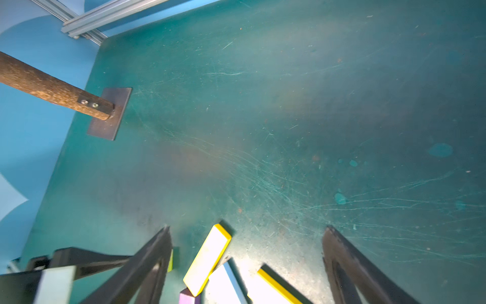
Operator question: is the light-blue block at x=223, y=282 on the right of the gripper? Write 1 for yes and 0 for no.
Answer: 0
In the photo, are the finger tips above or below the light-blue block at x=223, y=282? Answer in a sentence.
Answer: The finger tips appear above the light-blue block at x=223, y=282 in the photo.
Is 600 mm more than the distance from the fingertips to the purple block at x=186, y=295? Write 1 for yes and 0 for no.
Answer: 1
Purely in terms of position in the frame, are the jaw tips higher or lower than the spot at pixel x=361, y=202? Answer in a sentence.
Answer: In the frame, the jaw tips appear lower than the spot at pixel x=361, y=202.
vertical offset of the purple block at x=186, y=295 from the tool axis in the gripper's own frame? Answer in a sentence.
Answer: It's 214 mm down in the gripper's frame.
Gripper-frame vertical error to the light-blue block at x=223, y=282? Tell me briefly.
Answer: Looks like 186 mm down.
